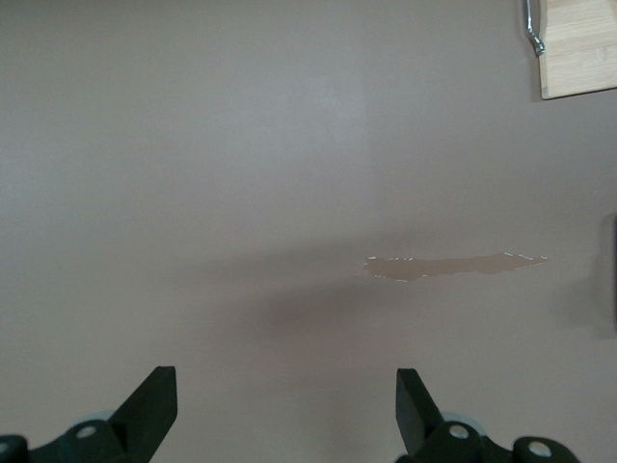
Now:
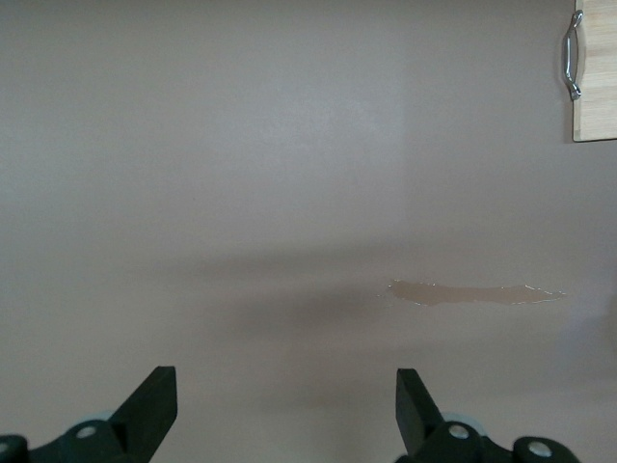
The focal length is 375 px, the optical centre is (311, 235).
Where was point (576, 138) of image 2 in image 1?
[544, 95]
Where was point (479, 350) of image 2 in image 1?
[463, 322]
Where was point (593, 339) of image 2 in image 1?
[579, 301]
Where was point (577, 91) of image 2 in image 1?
[541, 45]
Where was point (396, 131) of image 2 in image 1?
[357, 105]
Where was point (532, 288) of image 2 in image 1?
[512, 255]
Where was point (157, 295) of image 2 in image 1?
[133, 292]
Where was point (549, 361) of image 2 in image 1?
[535, 327]
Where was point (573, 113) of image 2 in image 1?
[539, 69]
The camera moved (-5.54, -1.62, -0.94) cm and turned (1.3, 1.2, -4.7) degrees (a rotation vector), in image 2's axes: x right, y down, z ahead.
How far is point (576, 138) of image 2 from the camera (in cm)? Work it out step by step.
Same point in image 1: (544, 95)
Lens distortion: small
Corrected for the turn = (544, 95) rotated by (-1.3, -1.2, 4.7) degrees = (542, 125)
Disparity in x = 542 − 576 = -34 px
Pixels from centre = 542 − 311 = 231 px
Depth = (focal length × move right − pixels from centre × move ahead) / disparity = (375 × (-5.54) − 231 × (-0.94)) / (-34) = (-2077.5 − (-217.14)) / (-34) = -1860.36 / (-34) = 54.7 cm
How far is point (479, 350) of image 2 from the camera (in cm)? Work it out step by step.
Same point in image 1: (463, 322)
Lens distortion: small
Corrected for the turn = (463, 322) rotated by (-1.3, -1.2, 4.7) degrees = (447, 342)
Disparity in x = 447 − 479 = -32 px
Pixels from centre = 447 − 311 = 136 px
Depth = (focal length × move right − pixels from centre × move ahead) / disparity = (375 × (-5.54) − 136 × (-0.94)) / (-32) = (-2077.5 − (-127.84)) / (-32) = -1949.66 / (-32) = 60.9 cm
